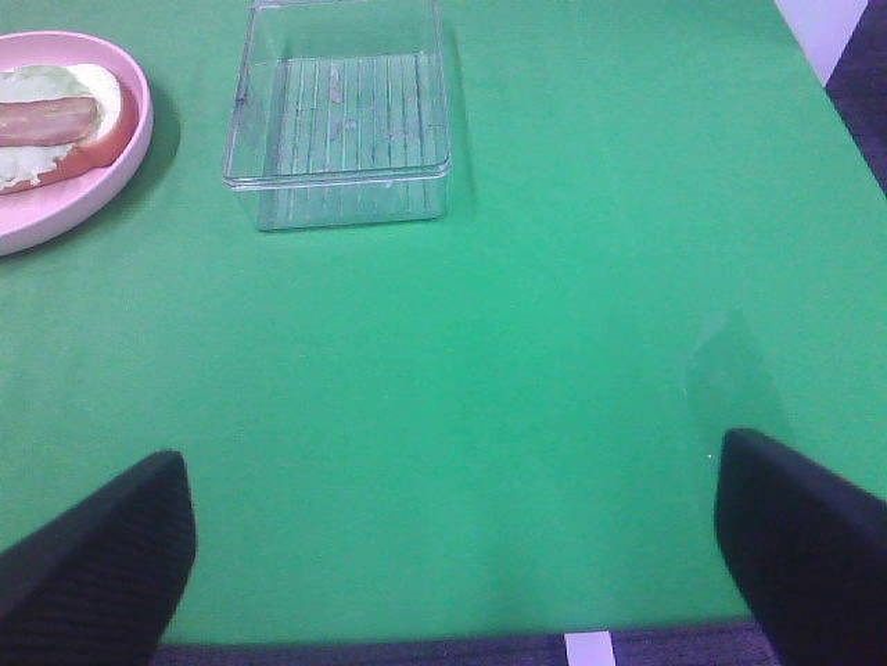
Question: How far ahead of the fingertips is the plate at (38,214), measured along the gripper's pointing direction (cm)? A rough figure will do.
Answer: ~33 cm.

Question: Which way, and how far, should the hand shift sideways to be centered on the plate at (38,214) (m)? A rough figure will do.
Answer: Left: 0.25 m.

